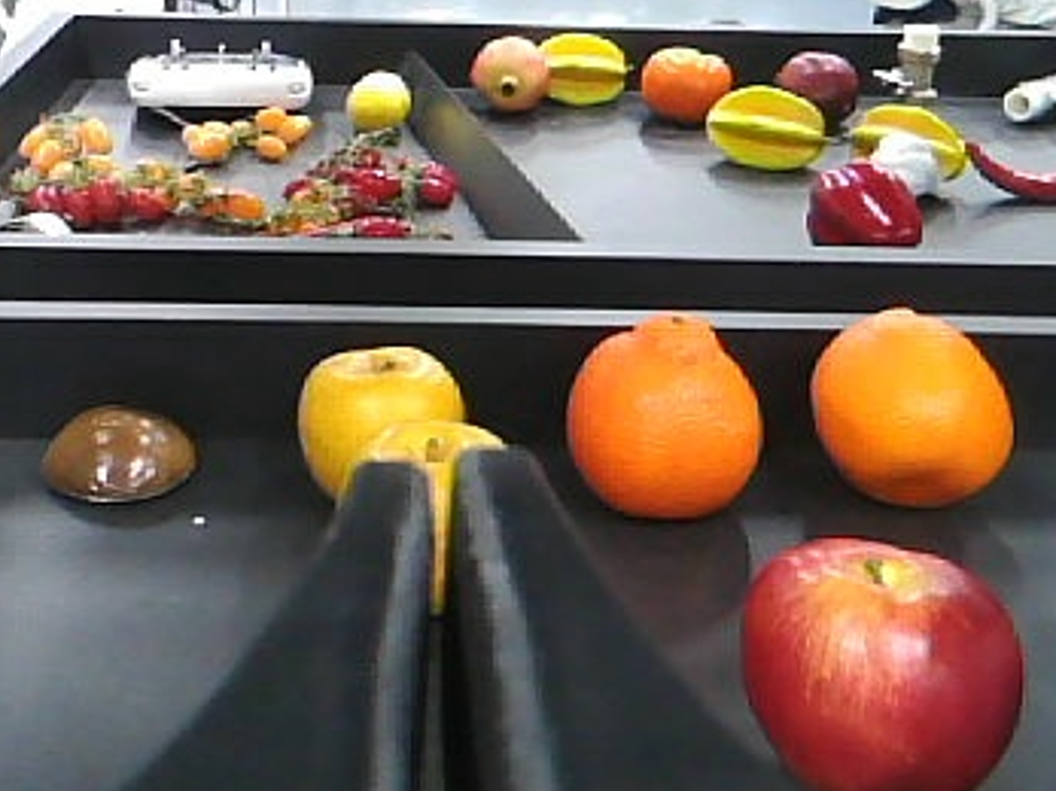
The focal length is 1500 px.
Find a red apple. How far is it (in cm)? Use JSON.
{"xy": [881, 652], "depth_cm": 51.7}
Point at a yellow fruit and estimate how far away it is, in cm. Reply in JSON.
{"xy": [360, 393], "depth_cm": 72.8}
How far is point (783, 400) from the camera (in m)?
0.817
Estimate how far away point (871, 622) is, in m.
0.525
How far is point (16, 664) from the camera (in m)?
0.610
